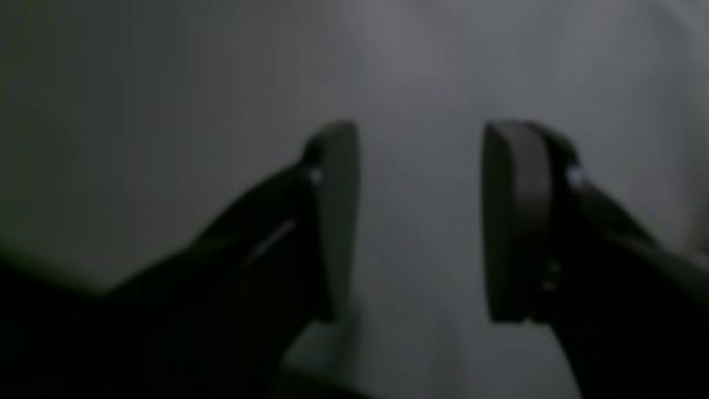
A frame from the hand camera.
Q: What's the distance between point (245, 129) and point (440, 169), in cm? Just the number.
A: 7.5
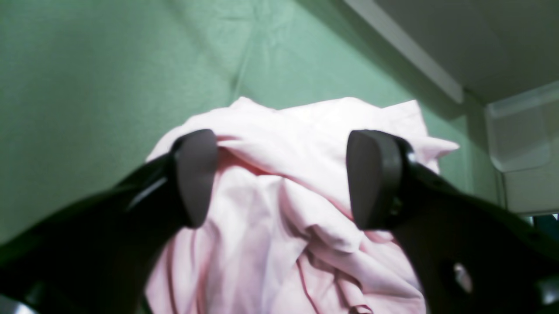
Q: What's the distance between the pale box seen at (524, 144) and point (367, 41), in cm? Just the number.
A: 50.1
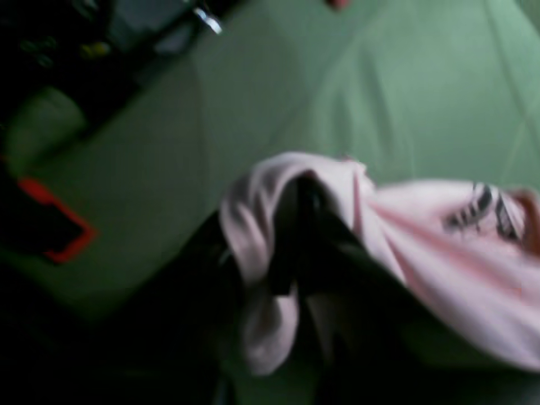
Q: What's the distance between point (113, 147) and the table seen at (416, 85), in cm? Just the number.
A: 32.0
